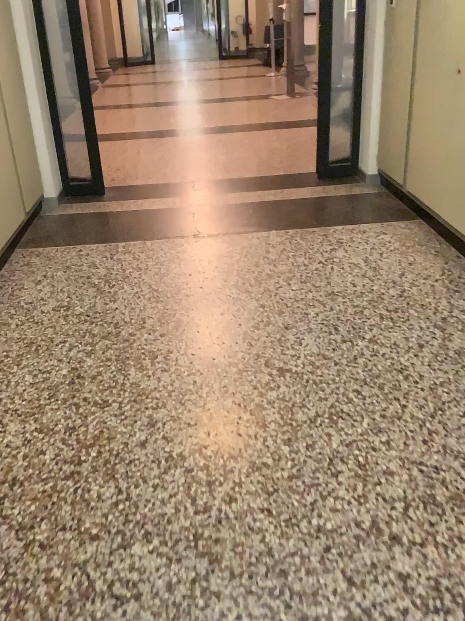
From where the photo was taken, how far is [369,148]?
196 inches

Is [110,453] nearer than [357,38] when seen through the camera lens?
Yes

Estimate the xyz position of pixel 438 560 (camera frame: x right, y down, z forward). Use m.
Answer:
(0.55, 0.67, 1.69)

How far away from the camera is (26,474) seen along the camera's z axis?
208 centimetres

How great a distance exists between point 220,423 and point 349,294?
4.06ft

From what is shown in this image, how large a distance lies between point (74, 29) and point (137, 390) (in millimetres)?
3408

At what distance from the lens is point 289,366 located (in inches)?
104

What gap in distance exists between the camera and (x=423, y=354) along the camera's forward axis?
2.67 metres

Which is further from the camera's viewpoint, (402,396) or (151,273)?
(151,273)

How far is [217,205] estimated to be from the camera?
4.71 m

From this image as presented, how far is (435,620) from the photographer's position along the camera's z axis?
1.53m

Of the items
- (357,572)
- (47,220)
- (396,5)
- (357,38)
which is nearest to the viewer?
(357,572)

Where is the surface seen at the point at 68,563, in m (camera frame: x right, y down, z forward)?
(-0.45, 0.70, 1.73)

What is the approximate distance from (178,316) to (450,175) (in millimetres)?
1747

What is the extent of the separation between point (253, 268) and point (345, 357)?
112 cm

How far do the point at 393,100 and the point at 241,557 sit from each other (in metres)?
3.62

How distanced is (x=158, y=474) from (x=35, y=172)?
327cm

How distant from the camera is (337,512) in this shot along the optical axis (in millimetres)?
1868

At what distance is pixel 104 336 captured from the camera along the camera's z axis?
9.68ft

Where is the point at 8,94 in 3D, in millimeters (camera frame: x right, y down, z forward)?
(-1450, -1395, 4108)

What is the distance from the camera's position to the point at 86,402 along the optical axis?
8.06 ft

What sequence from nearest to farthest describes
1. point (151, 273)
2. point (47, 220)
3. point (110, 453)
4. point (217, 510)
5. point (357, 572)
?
point (357, 572) < point (217, 510) < point (110, 453) < point (151, 273) < point (47, 220)

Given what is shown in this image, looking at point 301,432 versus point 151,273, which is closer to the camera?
point 301,432
